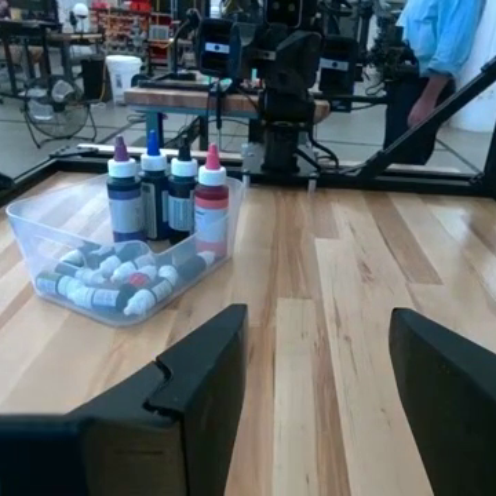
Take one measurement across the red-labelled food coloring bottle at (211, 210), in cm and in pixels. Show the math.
Physical span ≈ 11.4 cm
Endpoints: (211, 143), (211, 250)
Apparent span = 250 - 143 = 107 px
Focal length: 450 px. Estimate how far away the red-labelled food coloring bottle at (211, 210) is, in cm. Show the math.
Distance from the camera = focal length · physical span / apparent span = 450 · 11.4 / 107 = 47.9 cm
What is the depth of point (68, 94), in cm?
410.0
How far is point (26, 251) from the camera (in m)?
0.410
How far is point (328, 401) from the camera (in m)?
0.331
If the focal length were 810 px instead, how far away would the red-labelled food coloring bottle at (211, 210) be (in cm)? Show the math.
Distance from the camera = focal length · physical span / apparent span = 810 · 11.4 / 107 = 86.3 cm
